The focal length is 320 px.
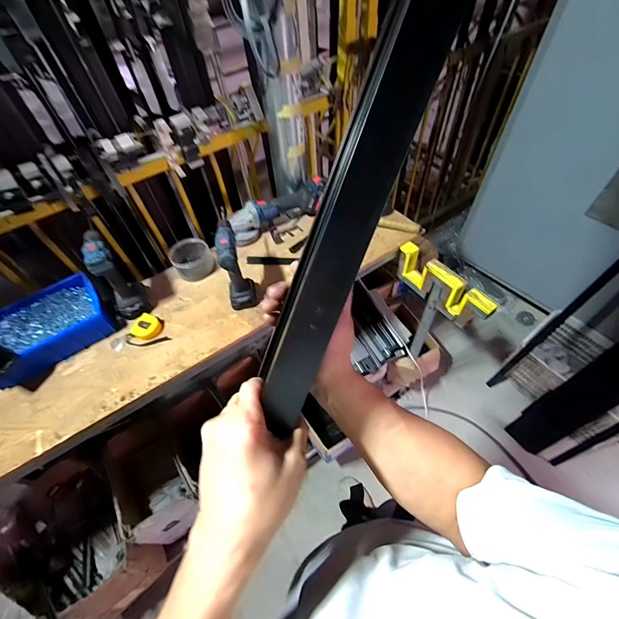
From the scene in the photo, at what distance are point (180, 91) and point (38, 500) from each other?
1481mm

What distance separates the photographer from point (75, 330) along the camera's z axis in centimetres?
82.3

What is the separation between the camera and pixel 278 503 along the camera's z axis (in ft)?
0.779

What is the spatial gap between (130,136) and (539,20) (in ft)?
7.707

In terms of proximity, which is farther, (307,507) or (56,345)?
(307,507)

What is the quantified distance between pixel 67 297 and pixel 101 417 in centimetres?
38.1

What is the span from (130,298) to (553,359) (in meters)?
1.918

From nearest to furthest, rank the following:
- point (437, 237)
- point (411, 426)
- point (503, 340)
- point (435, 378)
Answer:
point (411, 426), point (435, 378), point (503, 340), point (437, 237)

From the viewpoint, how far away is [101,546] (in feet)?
3.482

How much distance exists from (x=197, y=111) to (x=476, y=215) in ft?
5.072

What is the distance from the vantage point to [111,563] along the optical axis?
1035mm

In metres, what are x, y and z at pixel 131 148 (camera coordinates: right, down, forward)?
(-0.485, -0.439, 0.861)

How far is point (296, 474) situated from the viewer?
254mm

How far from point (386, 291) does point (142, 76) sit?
4.797ft

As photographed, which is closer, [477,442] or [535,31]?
[477,442]

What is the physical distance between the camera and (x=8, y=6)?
59.7cm

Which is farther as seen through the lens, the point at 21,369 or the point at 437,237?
the point at 437,237

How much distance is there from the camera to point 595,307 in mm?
1444

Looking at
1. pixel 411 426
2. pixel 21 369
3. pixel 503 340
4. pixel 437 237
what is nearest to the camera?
pixel 411 426

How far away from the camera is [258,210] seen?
1.019 metres

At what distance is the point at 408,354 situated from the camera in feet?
4.317

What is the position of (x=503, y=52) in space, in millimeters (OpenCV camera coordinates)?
(1079, -1432, 1756)

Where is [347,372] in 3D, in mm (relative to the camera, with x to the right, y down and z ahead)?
(40, 66, 332)
